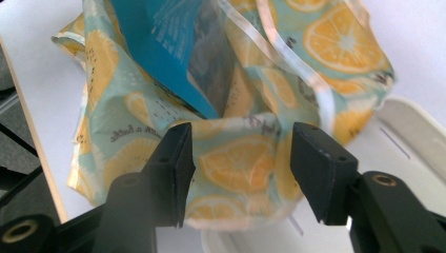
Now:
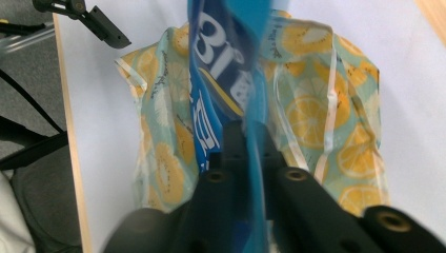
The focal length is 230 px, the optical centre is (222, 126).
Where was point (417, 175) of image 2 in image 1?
[400, 53]
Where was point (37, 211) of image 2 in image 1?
hidden
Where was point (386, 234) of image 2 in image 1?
on the gripper
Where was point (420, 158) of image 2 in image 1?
[397, 36]
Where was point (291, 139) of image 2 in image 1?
[233, 10]
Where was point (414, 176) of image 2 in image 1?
[398, 54]
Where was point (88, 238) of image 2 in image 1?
hidden
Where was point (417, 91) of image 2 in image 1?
out of view
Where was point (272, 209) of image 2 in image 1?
on the gripper
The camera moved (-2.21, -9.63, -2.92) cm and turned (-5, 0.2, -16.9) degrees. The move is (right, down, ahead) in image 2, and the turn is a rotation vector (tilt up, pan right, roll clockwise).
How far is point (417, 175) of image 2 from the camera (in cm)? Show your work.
Same point in image 1: (400, 53)
Lens distortion: small
With the camera's turn undone = (400, 53) rotated by (5, -0.2, 16.9) degrees = (419, 87)
Shift in y = 87 − 175 = -88 px
Pixels from centre = 87 − 126 = -39 px
Depth = (focal length × move down − pixels from centre × move ahead) / shift = (230 × (-9.63) − (-39) × (-2.92)) / (-88) = (-2214.9 − 113.88) / (-88) = -2328.78 / (-88) = 26.5 cm
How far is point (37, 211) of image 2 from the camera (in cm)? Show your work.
Same point in image 1: hidden, so can't triangulate
Depth ≈ 39.5 cm
